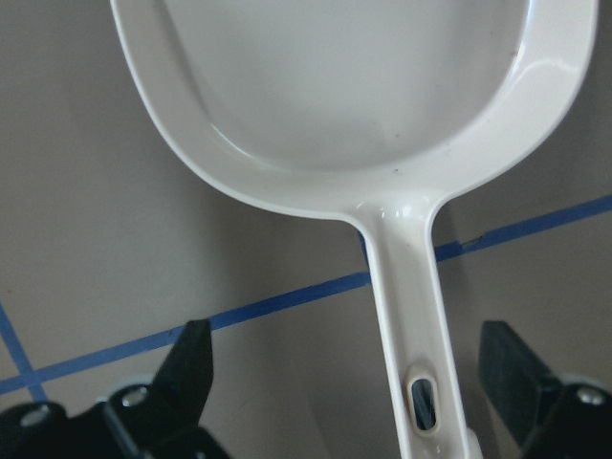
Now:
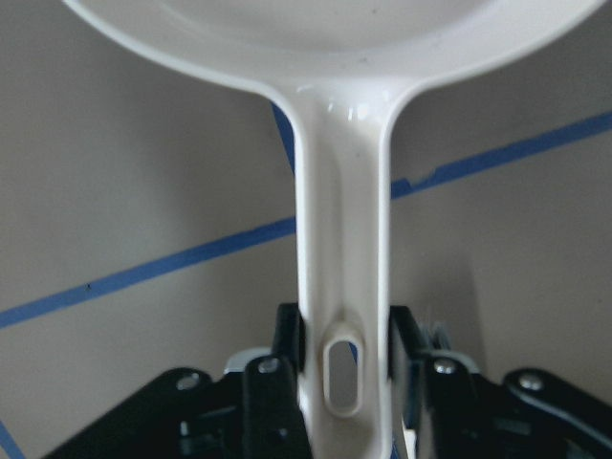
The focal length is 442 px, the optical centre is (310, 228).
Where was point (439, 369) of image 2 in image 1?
on the gripper
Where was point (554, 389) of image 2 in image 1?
on the gripper
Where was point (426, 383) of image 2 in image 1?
on the gripper
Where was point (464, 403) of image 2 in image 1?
on the gripper
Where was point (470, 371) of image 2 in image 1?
on the gripper
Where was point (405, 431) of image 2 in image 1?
out of view
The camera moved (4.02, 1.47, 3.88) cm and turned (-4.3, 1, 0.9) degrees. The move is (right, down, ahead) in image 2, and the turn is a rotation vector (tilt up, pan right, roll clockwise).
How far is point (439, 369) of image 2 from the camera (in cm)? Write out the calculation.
Match in image 1: it moves with the camera, so can't triangulate
Depth by eye ≈ 10.7 cm
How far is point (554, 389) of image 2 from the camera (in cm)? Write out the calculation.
Match in image 1: it moves with the camera, so can't triangulate
Depth by eye ≈ 10.1 cm
